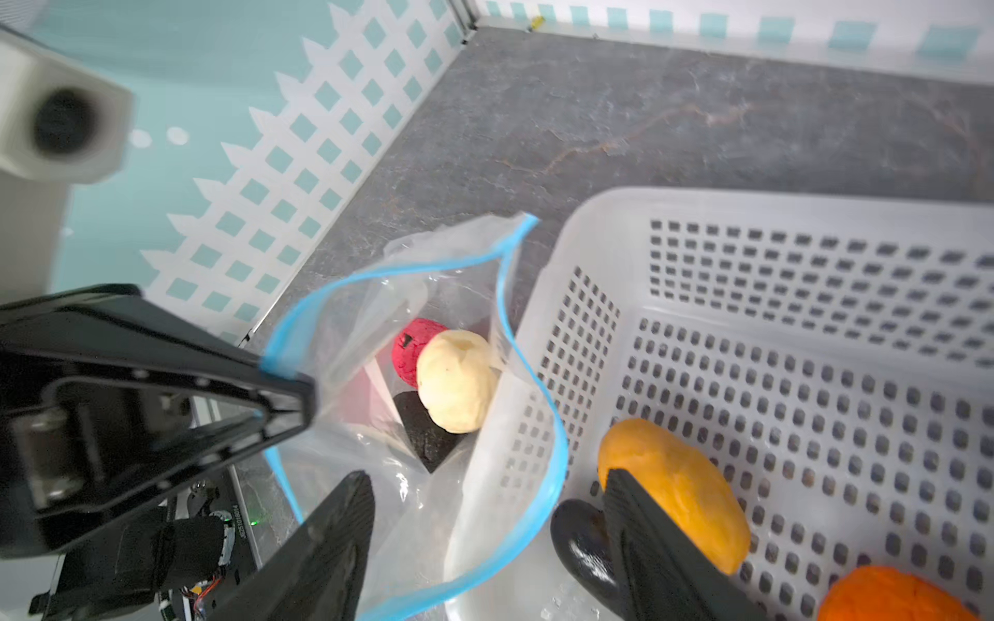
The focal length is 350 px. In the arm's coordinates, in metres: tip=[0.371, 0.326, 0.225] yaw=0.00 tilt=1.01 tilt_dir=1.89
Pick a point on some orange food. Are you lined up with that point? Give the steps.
Orange food: at (671, 469)
Going straight down, the gripper lands at: (559, 490)
Gap right in the picture ~ 0.047 m
Gap up in the picture ~ 0.009 m
Picture right, in the arm's axes = (cos(yaw), sin(yaw)) = (cos(0.00), sin(0.00)) = (1.000, 0.000)
Picture up, in the arm's axes = (-sin(yaw), cos(yaw)) = (0.000, 1.000)
Move = gap right * picture right + gap up * picture up = 0.047 * (1.000, 0.000) + 0.009 * (0.000, 1.000) = (0.047, 0.009) m
Target = tip + move = (0.371, 0.326) + (0.047, 0.009) = (0.418, 0.335) m
Length of the move = sqrt(0.047**2 + 0.009**2) = 0.048 m
Lined up (within 0.02 m)? 0.048 >= 0.02, so no
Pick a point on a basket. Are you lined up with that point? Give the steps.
Basket: at (785, 324)
Going straight down, the gripper lands at: (559, 490)
Gap right in the picture ~ 0.135 m
Gap up in the picture ~ 0.091 m
Picture right, in the arm's axes = (cos(yaw), sin(yaw)) = (cos(0.00), sin(0.00)) = (1.000, 0.000)
Picture up, in the arm's axes = (-sin(yaw), cos(yaw)) = (0.000, 1.000)
Move = gap right * picture right + gap up * picture up = 0.135 * (1.000, 0.000) + 0.091 * (0.000, 1.000) = (0.135, 0.091) m
Target = tip + move = (0.371, 0.326) + (0.135, 0.091) = (0.506, 0.417) m
Length of the move = sqrt(0.135**2 + 0.091**2) = 0.163 m
Lined up (within 0.02 m)? 0.163 >= 0.02, so no
